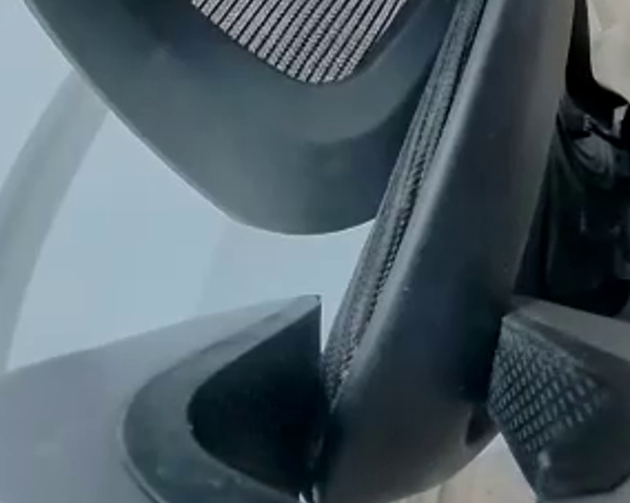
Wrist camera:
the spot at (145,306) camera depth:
113.0 cm
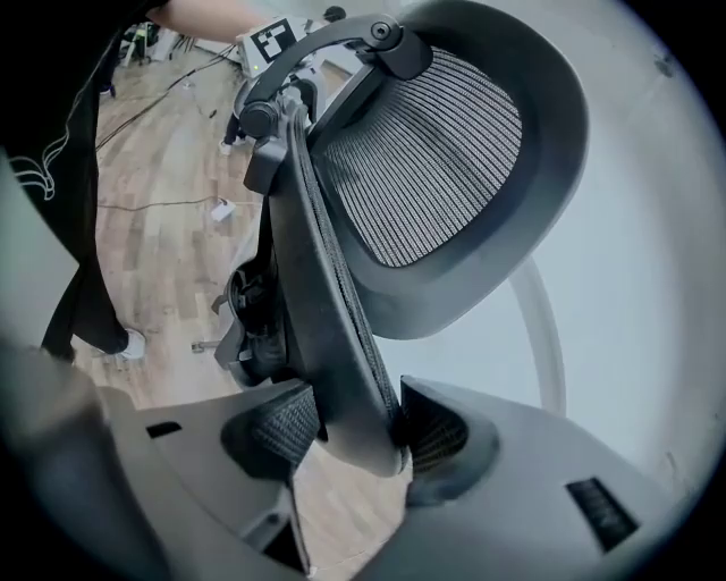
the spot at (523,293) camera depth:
76.4 cm
